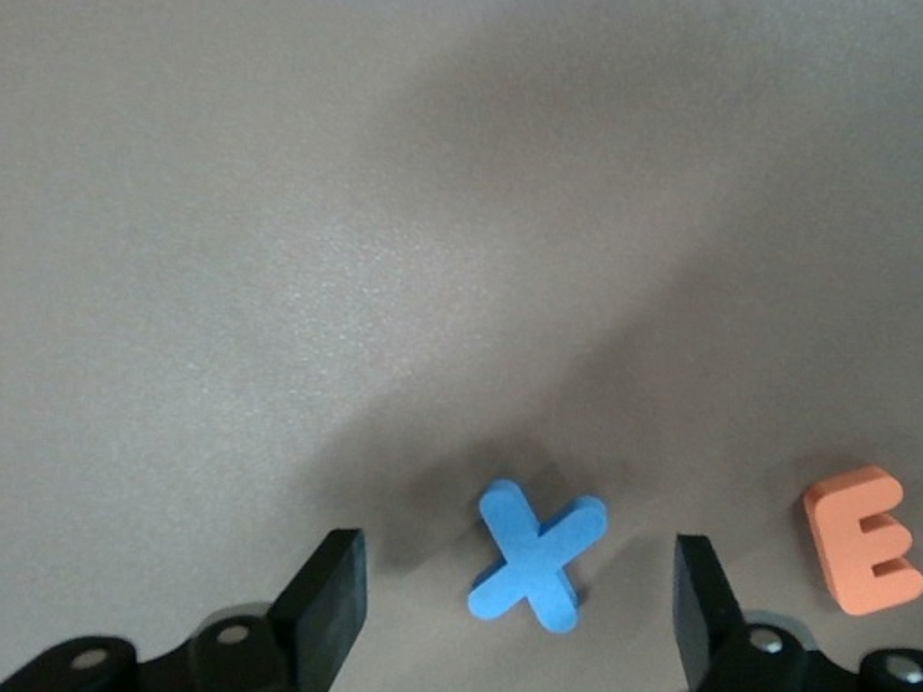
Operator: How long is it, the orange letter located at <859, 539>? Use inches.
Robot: 1.3 inches
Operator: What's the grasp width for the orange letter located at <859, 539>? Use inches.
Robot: 0.8 inches
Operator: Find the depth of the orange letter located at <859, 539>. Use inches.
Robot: 6.3 inches
